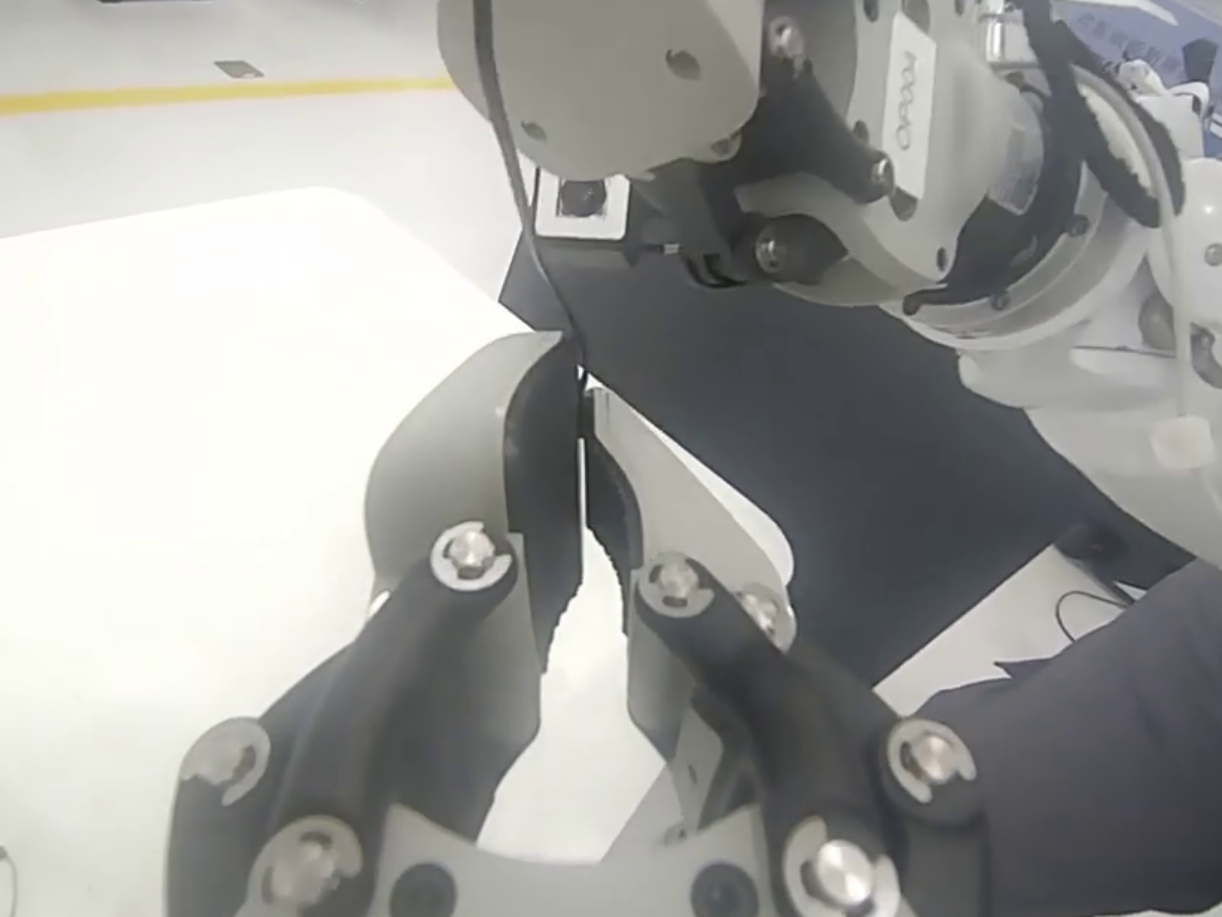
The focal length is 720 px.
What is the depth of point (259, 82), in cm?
236.0
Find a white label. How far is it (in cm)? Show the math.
Location: (916, 54)
Edge pixels: (901, 190), (912, 20)
Size in the image = sqrt((912 - 901)^2 + (190 - 20)^2) = 170 px
Physical size: about 3.7 cm
Distance = focal length * physical size / size in the image = 720 * 3.7 / 170 = 15.7 cm
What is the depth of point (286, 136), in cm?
218.1
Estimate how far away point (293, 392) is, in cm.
51.5
